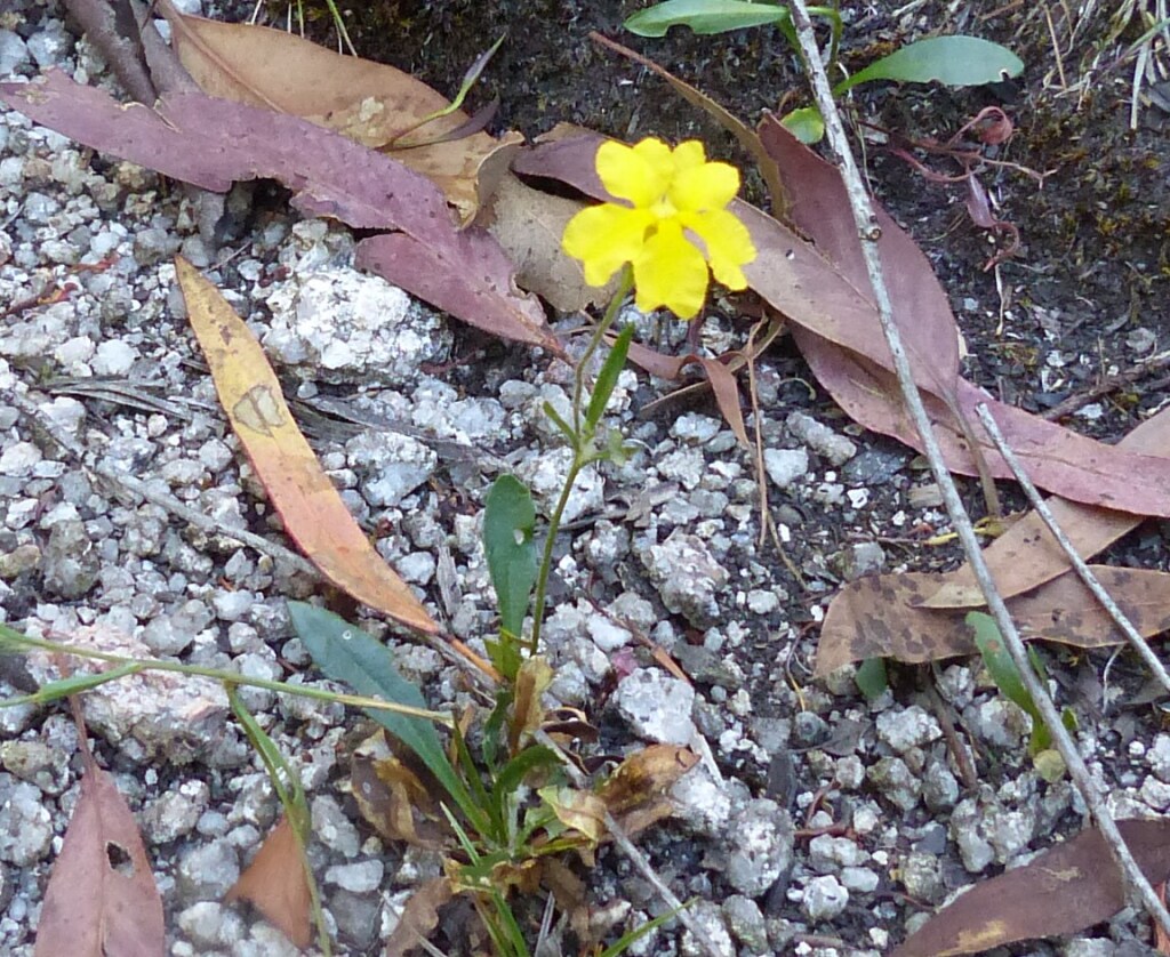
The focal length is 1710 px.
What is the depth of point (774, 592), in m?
0.28
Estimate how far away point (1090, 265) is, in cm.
31.5
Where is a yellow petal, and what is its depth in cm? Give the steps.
Location: (671, 273)
Opposite edges: (664, 223), (680, 319)
Size in the image = √((680 − 664)² + (319 − 223)²) = 97 px
Actual size ≈ 1.3 cm
Depth = focal length × actual size / size in the image = 1710 × 1.3 / 97 = 22.9 cm
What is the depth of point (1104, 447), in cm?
29.1
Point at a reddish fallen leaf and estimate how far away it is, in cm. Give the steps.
Location: (291, 457)
Opposite edges: (176, 259), (429, 632)
Size in the image = √((429 − 176)² + (632 − 259)²) = 451 px
Actual size ≈ 7.5 cm
Depth = focal length × actual size / size in the image = 1710 × 7.5 / 451 = 28.4 cm
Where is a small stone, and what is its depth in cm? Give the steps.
Location: (759, 846)
Opposite edges: (746, 895), (769, 801)
Size in the image = √((769 − 746)² + (895 − 801)²) = 97 px
Actual size ≈ 1.5 cm
Depth = focal length × actual size / size in the image = 1710 × 1.5 / 97 = 26.4 cm
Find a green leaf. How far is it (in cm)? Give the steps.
Location: (382, 683)
Opposite edges: (299, 602), (482, 821)
Size in the image = √((482 − 299)² + (821 − 602)²) = 285 px
Actual size ≈ 4.3 cm
Depth = focal length × actual size / size in the image = 1710 × 4.3 / 285 = 25.8 cm
